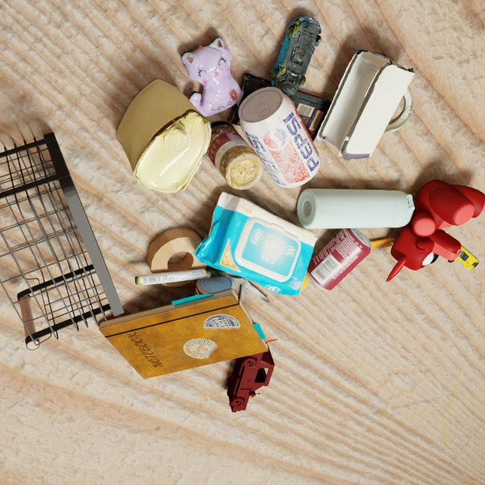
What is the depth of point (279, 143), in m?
0.830
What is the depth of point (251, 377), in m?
1.127
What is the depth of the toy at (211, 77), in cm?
81.8
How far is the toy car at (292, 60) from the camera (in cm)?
85.0
